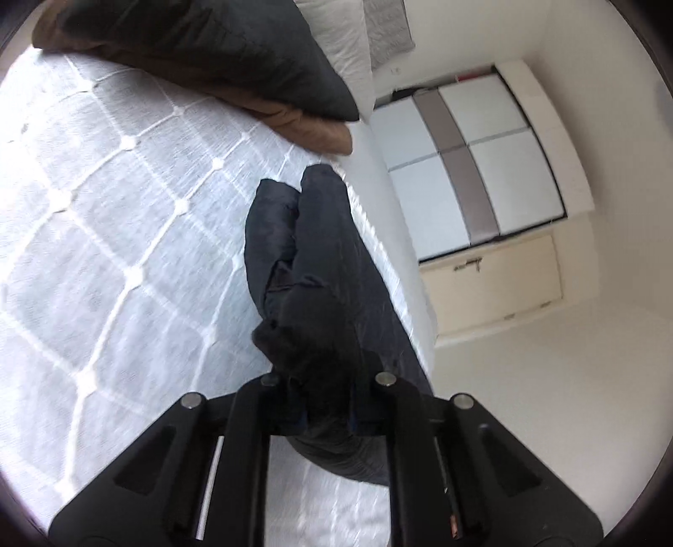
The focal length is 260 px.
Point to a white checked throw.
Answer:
[105, 219]

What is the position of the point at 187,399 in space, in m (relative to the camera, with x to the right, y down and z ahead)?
(-0.045, 0.042, 0.066)

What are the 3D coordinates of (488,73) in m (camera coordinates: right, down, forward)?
(1.762, -2.149, 1.820)

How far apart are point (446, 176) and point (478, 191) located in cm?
33.3

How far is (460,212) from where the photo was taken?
2116 millimetres

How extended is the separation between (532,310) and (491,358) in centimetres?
78.6

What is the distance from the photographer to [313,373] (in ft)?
0.293

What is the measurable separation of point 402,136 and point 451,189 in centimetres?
73.5

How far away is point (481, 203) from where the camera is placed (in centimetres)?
202.6

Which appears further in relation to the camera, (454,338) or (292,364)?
(454,338)

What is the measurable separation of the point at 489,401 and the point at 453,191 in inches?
74.97

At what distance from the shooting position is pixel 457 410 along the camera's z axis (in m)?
0.060

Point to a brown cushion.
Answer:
(316,131)

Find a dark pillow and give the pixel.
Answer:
(219, 55)

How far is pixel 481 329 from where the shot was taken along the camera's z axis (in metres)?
2.464

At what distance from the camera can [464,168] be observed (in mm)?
2073

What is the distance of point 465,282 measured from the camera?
251.9 centimetres

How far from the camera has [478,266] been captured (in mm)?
2449

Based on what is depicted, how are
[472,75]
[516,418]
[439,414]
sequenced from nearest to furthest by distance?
[439,414] < [516,418] < [472,75]

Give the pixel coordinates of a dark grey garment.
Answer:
[311, 261]

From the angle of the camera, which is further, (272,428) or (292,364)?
(292,364)
